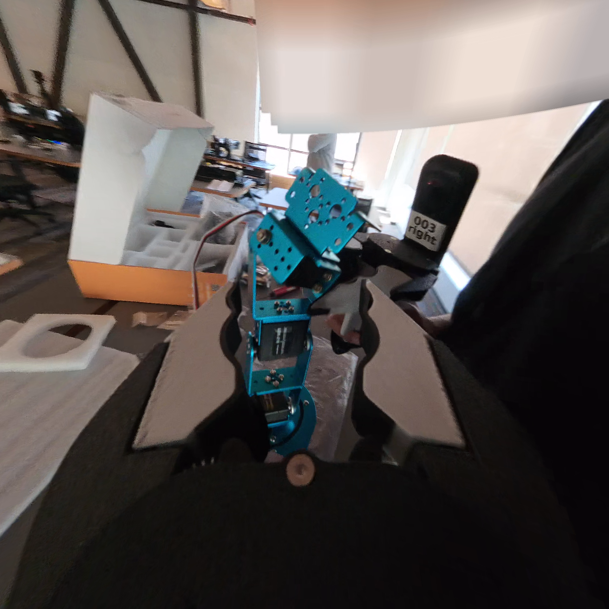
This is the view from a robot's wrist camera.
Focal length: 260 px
[request] Range to the spot at (310, 210) in cm? Roughly is fine. Tell me briefly.
[reply] Around 15 centimetres.
[request] Range to the crinkled plastic sheet at pixel (332, 372) in cm? Roughly is fine. Tell me briefly.
[reply] Around 46 centimetres.
[request] Range to the white foam insert at pixel (49, 339) in cm? Roughly is fine. Tell me briefly.
[reply] Around 42 centimetres.
[request] Range to the spot at (485, 132) in cm? Roughly is fine. Tell me briefly.
[reply] Around 275 centimetres.
